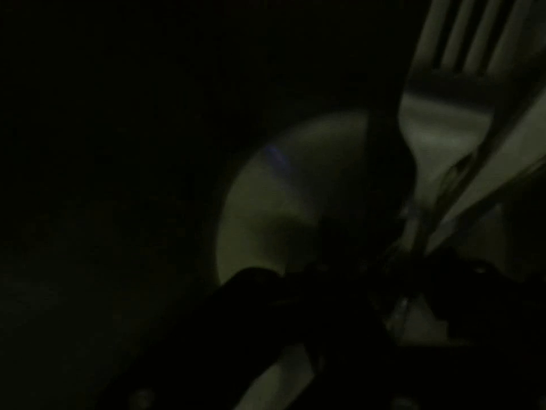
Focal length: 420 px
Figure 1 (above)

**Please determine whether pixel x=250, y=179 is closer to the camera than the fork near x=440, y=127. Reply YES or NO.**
NO

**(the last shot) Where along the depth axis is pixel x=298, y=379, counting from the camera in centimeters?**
Maybe 15.3 centimetres.

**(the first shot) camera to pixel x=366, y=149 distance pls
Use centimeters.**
That's 16.4 centimetres.

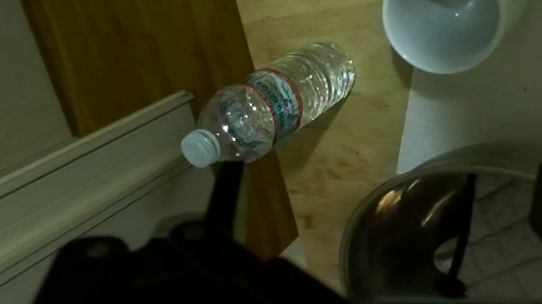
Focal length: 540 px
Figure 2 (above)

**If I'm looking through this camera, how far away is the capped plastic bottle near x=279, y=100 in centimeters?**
Depth: 42.6 centimetres.

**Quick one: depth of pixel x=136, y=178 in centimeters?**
I'd say 185.2 centimetres.

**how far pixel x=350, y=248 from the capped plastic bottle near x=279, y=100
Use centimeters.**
That's roughly 13.3 centimetres.

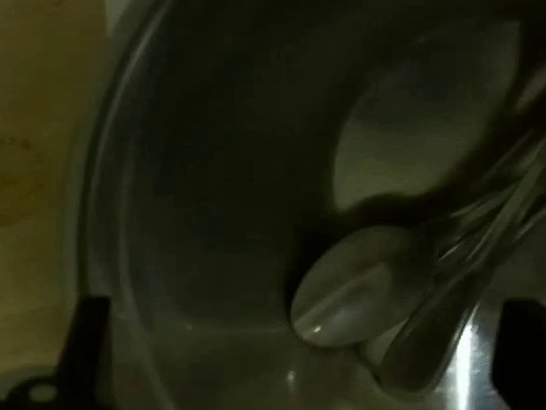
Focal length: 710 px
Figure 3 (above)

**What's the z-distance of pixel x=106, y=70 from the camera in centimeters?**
Around 18.3 centimetres.

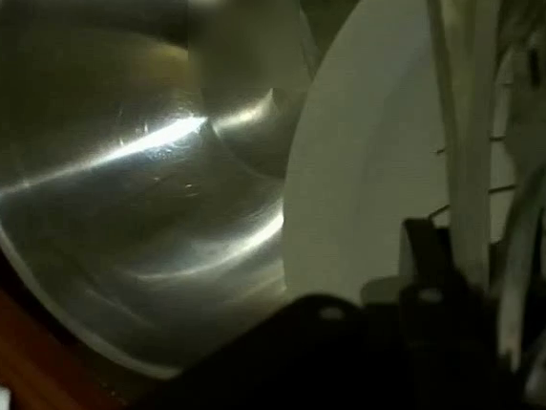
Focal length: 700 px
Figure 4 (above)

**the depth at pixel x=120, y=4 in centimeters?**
Somewhere near 42.0 centimetres.

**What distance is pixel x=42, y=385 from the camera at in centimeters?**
The camera is 40.5 centimetres from pixel x=42, y=385.

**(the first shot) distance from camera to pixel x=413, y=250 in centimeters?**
It's 13.6 centimetres away.

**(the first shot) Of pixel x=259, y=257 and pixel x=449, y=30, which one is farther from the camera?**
It would be pixel x=259, y=257.

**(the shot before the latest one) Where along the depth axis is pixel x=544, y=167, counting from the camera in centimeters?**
Around 25.7 centimetres.

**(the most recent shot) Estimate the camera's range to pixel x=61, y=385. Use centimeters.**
Roughly 40.6 centimetres.

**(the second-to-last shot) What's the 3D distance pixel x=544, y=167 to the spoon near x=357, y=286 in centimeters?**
Around 7.9 centimetres.

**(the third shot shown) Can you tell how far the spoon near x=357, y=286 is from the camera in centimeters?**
Roughly 28.8 centimetres.

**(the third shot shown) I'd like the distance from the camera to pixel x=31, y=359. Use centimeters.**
Close to 36.5 centimetres.

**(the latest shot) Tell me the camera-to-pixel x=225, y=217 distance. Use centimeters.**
Its depth is about 43.5 centimetres.

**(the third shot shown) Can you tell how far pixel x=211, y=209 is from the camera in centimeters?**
26.0 centimetres.

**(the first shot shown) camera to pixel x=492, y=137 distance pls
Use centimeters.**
Depth: 11.7 centimetres.

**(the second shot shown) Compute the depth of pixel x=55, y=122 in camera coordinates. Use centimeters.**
Roughly 261.5 centimetres from the viewpoint.

